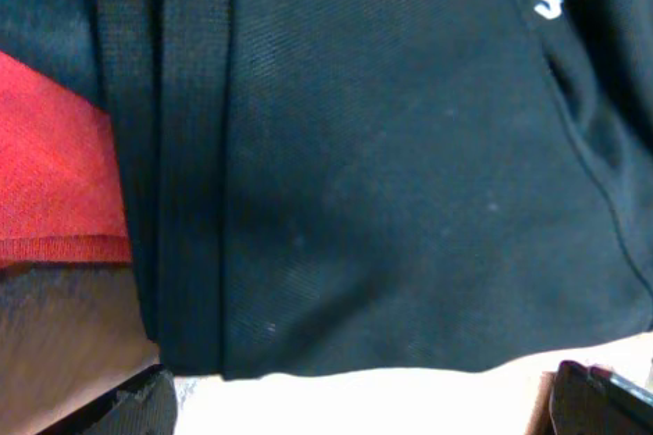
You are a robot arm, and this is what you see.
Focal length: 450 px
Comparing the white logo seen at (548, 7) with the black garment seen at (439, 173), the object farther away from the gripper's fingertips is the white logo.
From the camera's view, the cloth seen at (20, 181) is located, with respect to the hand, on the left.
Vertical direction of the white logo seen at (548, 7) from the cloth seen at (20, 181) in the frame: up
